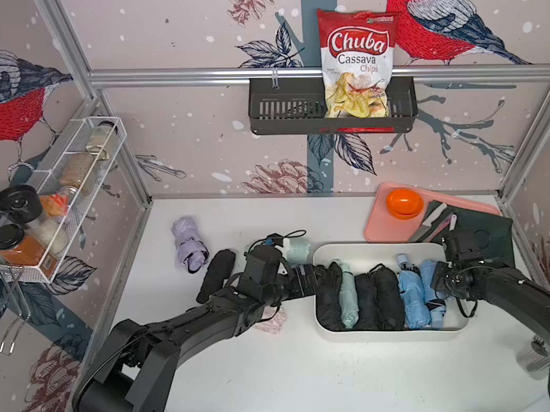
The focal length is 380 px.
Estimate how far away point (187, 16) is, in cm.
86.8
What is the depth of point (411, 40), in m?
0.92
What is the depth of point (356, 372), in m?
0.87
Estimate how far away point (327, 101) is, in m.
0.90
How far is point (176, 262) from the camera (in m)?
1.06
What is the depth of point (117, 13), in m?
0.85
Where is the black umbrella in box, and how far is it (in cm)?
(327, 297), 92.6 cm
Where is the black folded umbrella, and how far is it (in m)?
(370, 304), 0.924 m
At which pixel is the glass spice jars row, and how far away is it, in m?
(76, 173), 0.779 m
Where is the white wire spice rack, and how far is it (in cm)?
(36, 228), 65.7 cm
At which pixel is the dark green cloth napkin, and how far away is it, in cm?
(494, 234), 110.5 cm
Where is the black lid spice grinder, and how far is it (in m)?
(21, 203), 0.628 m
